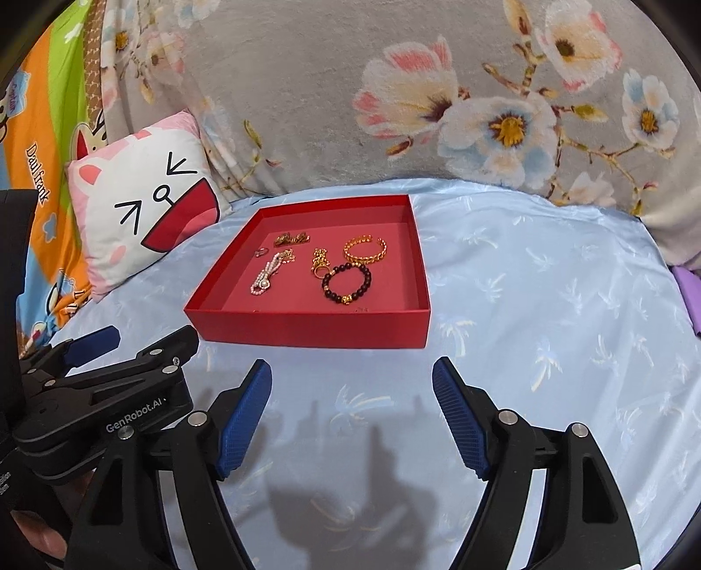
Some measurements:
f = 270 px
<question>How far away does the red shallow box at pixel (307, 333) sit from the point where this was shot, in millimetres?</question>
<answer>I'd estimate 240 millimetres.</answer>
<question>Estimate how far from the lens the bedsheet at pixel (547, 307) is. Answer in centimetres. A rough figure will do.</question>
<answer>I'd say 24 centimetres.</answer>
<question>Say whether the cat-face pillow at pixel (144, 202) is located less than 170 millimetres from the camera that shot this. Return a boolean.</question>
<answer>False</answer>
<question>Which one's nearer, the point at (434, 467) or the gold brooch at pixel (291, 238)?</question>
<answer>That's the point at (434, 467).</answer>
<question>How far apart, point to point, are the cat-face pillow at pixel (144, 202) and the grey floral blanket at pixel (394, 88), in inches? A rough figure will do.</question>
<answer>About 20 inches.</answer>
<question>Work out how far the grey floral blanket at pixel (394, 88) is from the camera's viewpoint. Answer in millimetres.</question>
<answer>The depth is 339 millimetres.</answer>
